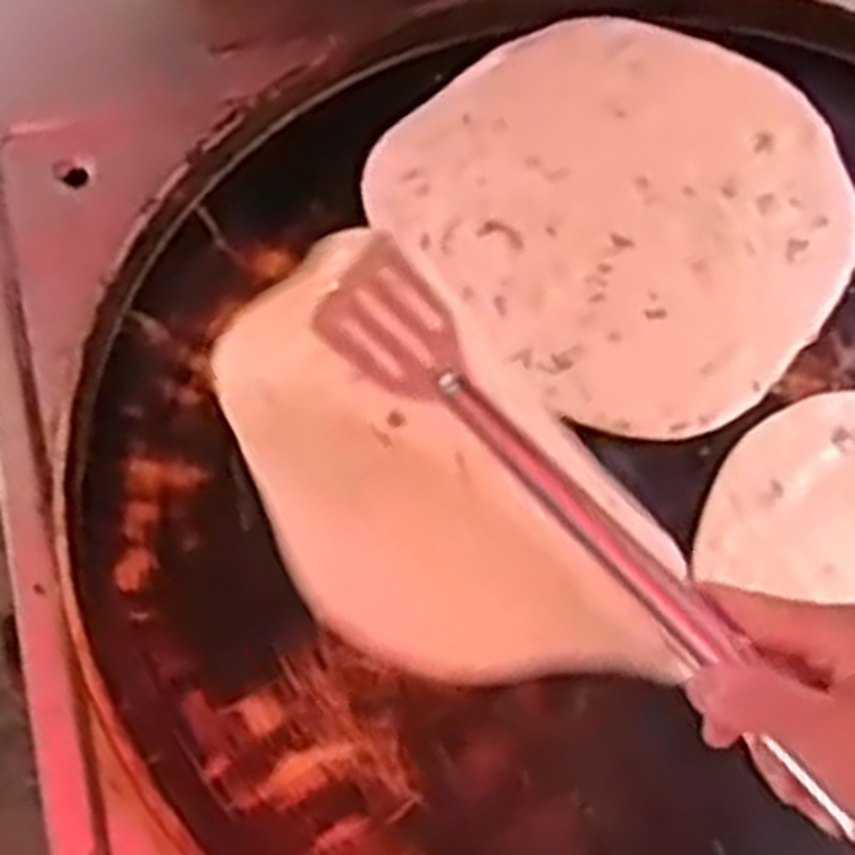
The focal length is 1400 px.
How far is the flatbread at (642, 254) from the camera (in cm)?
73.6
